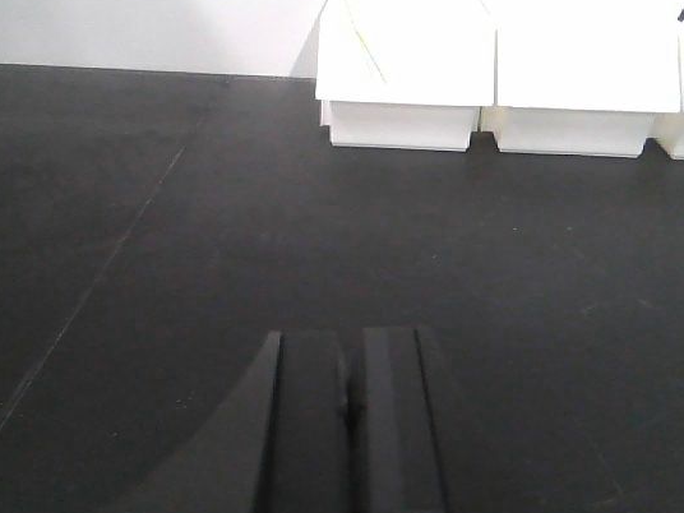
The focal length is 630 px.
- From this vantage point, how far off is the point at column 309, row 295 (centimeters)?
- 39.8 cm
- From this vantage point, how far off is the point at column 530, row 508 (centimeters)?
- 7.2 cm
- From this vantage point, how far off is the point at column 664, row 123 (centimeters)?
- 58.7 cm
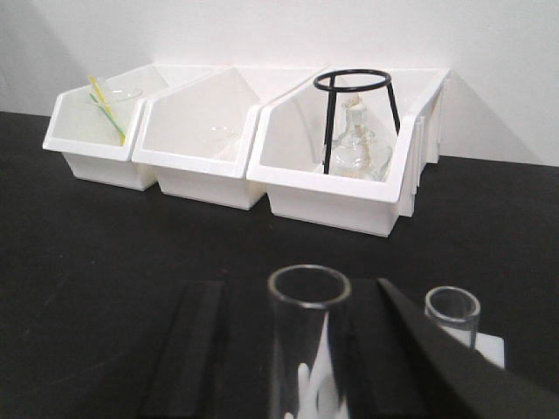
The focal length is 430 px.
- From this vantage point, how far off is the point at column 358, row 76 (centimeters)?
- 49.6 cm
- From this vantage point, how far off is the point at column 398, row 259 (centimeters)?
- 39.0 cm
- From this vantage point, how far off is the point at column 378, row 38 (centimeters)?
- 55.0 cm
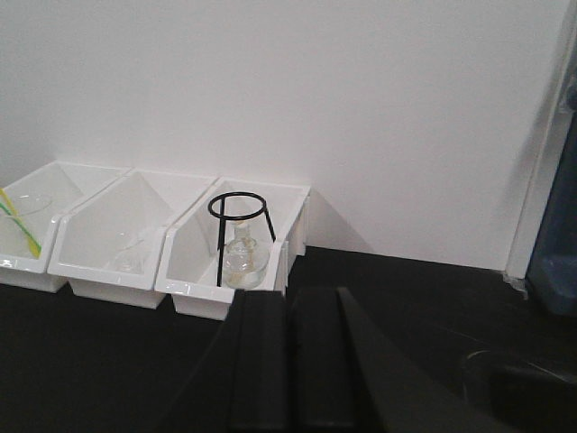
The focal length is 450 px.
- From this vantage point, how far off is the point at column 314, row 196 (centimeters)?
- 72.7 cm
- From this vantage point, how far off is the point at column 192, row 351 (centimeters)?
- 55.0 cm
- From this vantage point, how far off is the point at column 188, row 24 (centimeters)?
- 65.5 cm
